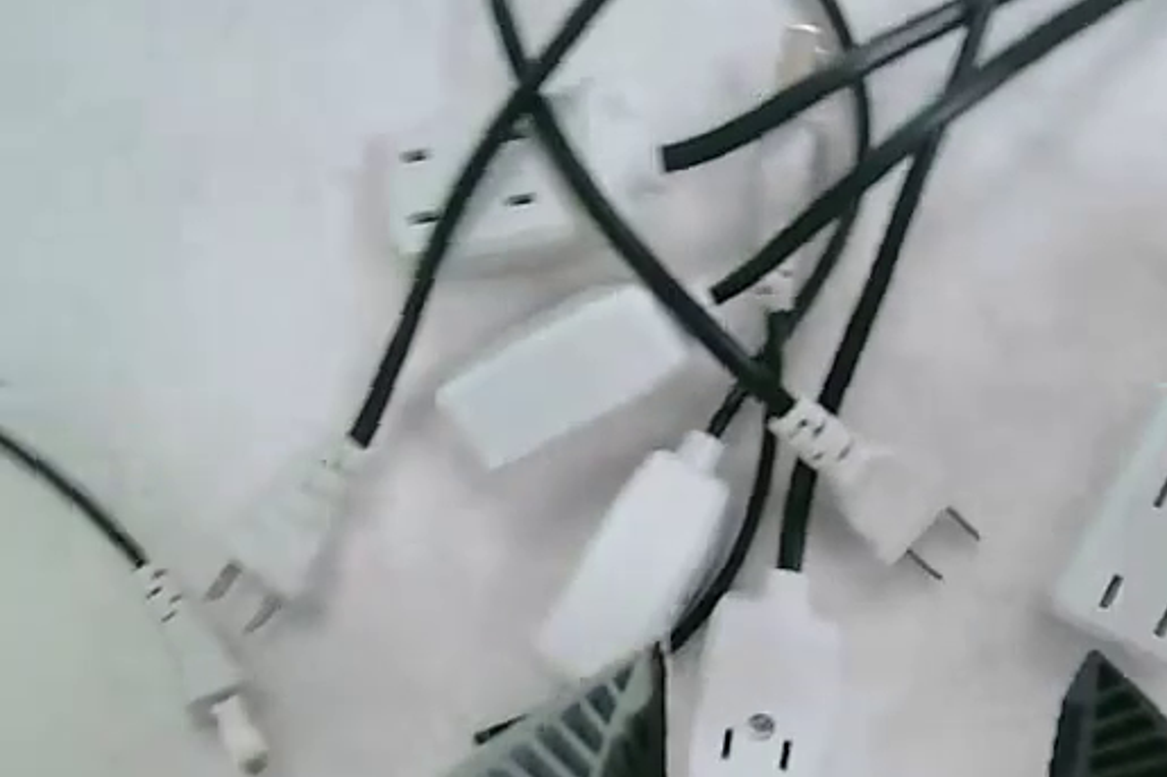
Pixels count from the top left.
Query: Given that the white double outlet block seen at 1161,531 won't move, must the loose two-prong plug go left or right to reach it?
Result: right
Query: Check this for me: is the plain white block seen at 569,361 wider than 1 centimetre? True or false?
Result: true
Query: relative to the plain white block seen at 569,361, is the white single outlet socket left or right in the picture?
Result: right
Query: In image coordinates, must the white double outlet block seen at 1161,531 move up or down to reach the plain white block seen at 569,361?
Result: up
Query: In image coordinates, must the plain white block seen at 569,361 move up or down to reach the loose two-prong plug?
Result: down
